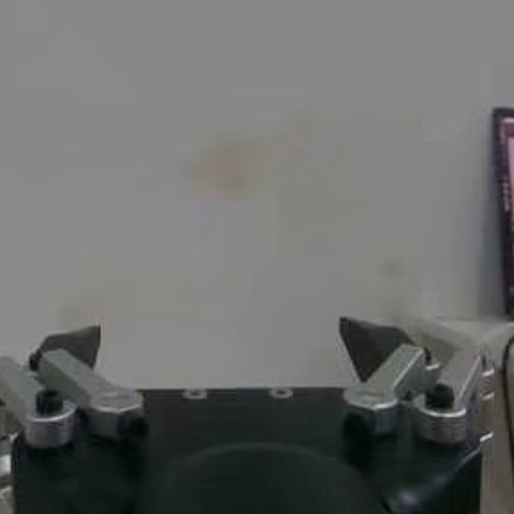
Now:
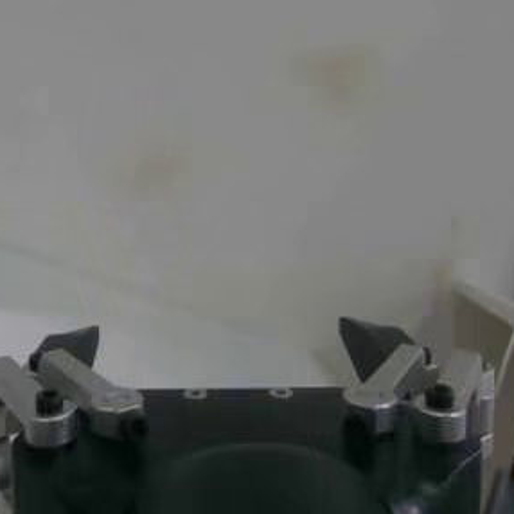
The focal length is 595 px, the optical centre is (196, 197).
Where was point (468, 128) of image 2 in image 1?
[368, 168]
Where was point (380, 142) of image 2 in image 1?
[288, 212]
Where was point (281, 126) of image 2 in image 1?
[187, 230]
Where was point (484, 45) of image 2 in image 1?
[353, 87]
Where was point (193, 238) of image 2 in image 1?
[138, 369]
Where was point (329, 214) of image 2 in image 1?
[265, 298]
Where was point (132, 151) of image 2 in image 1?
[49, 306]
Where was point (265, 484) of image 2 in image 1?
on the gripper
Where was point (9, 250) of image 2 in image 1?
out of view
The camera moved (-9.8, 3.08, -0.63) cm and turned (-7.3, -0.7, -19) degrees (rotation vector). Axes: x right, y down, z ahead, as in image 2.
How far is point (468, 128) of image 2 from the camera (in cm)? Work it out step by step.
Same point in image 1: (368, 168)
Lens distortion: small
Corrected for the turn = (368, 168) rotated by (7.3, 0.7, 19) degrees = (390, 152)
Parallax in x = 390 - 468 = -78 px
Pixels from centre = 390 - 196 = 194 px
Depth = (focal length * move right - pixels from centre * move ahead) / parallax = (595 * (-9.8) - 194 * (-0.63)) / (-78) = (-5831 - (-122.22)) / (-78) = -5708.78 / (-78) = 73.2 cm
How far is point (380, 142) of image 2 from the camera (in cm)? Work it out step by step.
Same point in image 1: (288, 212)
Lens distortion: small
Corrected for the turn = (288, 212) rotated by (7.3, 0.7, 19) degrees = (298, 168)
Parallax in x = 298 - 380 = -82 px
Pixels from centre = 298 - 196 = 102 px
Depth = (focal length * move right - pixels from centre * move ahead) / parallax = (595 * (-9.8) - 102 * (-0.63)) / (-82) = (-5831 - (-64.26)) / (-82) = -5766.74 / (-82) = 70.3 cm
